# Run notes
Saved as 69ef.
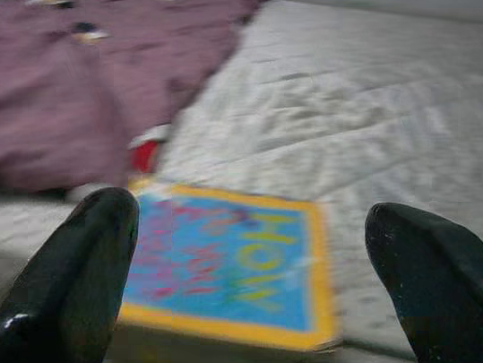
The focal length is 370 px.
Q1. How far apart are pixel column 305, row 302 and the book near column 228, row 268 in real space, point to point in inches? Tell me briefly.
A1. About 2.4in, straight-line.

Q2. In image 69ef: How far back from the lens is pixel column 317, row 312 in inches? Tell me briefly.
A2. Roughly 9.9in.

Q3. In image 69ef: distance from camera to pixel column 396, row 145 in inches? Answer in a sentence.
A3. I'd estimate 19.1in.

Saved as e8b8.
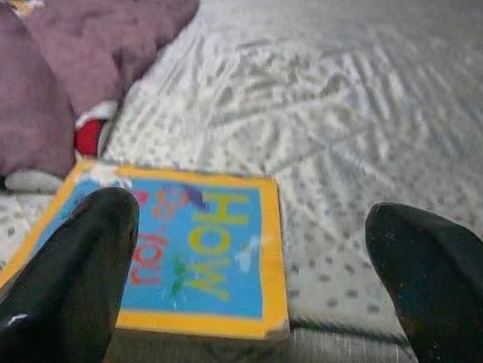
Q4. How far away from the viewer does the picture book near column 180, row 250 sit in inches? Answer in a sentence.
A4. It's 10.3in away.

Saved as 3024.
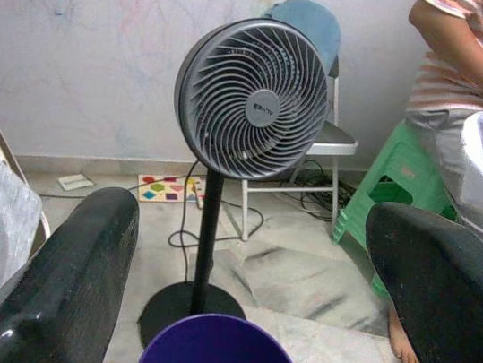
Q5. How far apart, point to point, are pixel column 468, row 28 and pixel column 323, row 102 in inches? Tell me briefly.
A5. Just about 21.2in.

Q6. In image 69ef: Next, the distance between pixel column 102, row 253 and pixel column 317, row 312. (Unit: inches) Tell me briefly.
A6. Estimated: 8.2in.

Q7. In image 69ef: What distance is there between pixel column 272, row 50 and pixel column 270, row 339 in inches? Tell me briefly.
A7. About 26.9in, straight-line.

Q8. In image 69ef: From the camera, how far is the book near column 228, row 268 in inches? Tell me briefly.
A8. Estimated at 11.0in.

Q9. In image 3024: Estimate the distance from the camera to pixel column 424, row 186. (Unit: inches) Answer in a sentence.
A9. I'd estimate 43.1in.

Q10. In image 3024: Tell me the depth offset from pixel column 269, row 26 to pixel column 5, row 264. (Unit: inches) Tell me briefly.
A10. Just about -10.9in.

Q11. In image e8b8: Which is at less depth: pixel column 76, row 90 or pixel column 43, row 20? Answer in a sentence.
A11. It's pixel column 76, row 90.

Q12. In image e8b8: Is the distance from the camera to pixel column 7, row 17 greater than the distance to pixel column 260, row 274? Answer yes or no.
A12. Yes

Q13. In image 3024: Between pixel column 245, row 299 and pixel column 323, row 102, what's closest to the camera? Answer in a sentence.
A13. Pixel column 323, row 102 is closest.

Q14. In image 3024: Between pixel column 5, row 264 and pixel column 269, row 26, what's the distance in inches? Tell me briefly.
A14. Somewhere around 18.1in.

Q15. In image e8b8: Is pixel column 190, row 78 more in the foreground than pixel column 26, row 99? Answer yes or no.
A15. No

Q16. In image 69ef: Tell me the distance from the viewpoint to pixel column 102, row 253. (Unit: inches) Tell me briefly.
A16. 2.9in, roughly.

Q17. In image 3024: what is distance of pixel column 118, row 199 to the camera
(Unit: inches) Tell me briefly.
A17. Estimated at 3.5in.

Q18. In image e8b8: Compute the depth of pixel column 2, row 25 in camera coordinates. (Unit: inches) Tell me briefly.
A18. Maybe 13.6in.

